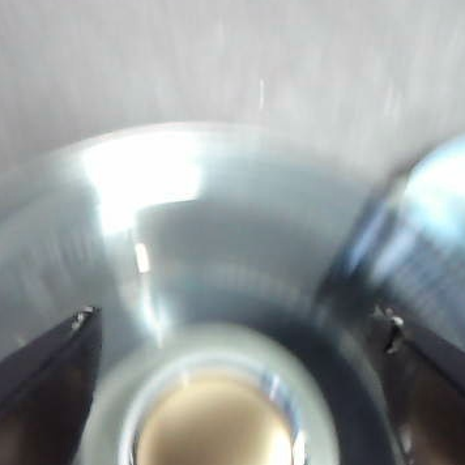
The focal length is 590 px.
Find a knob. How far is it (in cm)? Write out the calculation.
Position in the image: (208, 452)
Opposite edges: (136, 443), (291, 443)
Apparent size = 291 - 136 = 155 px
Actual size: about 3.8 cm
Distance = focal length * actual size / apparent size = 590 * 3.8 / 155 = 14.5 cm
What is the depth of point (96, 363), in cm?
12.3
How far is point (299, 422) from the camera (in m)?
0.159
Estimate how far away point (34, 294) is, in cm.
24.5
